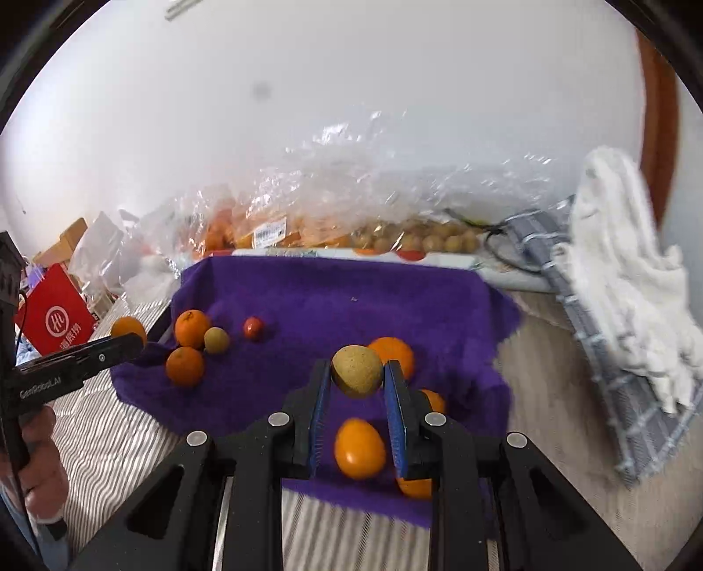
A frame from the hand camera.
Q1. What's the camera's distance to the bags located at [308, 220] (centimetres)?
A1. 34.3 centimetres

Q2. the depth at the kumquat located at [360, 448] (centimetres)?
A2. 14.6 centimetres

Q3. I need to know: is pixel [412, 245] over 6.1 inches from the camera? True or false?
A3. true

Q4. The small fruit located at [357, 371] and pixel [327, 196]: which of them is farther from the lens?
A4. pixel [327, 196]

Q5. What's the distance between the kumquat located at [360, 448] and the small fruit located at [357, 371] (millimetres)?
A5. 66 millimetres

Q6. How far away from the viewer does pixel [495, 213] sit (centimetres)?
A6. 28.4 centimetres

